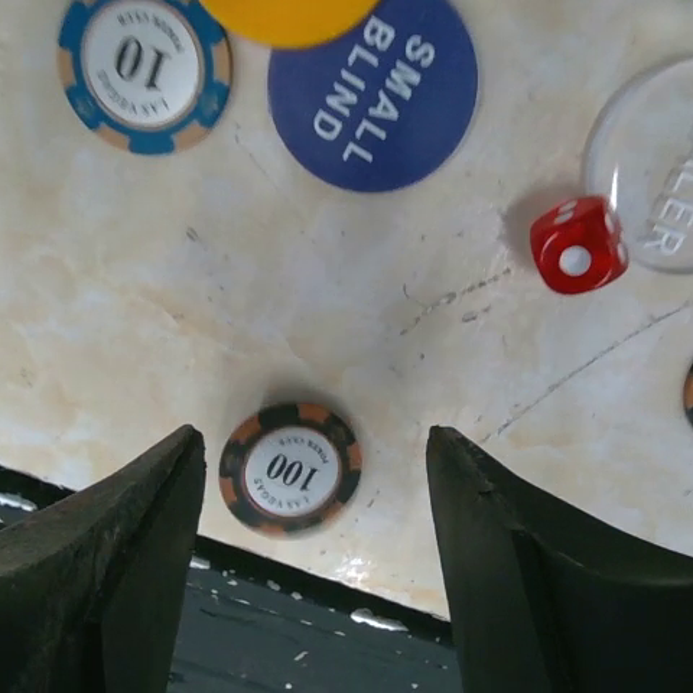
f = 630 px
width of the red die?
1.9 cm
